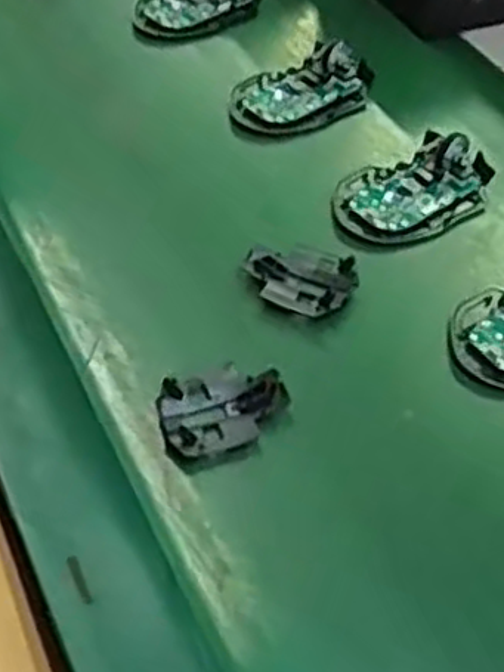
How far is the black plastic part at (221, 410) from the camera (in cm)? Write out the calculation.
Edge pixels: (157, 417), (288, 401)
True span ~ 6.8 cm
Span in pixels = sqrt((288 - 157)**2 + (417 - 401)**2) = 132 px
Focal length ~ 950 px
Distance from the camera = focal length * true span / span in pixels = 950 * 6.8 / 132 = 48.9 cm
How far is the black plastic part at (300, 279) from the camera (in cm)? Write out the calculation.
Edge pixels: (242, 267), (359, 282)
True span ~ 6.9 cm
Span in pixels = sqrt((359 - 242)**2 + (282 - 267)**2) = 118 px
Distance from the camera = focal length * true span / span in pixels = 950 * 6.9 / 118 = 55.6 cm
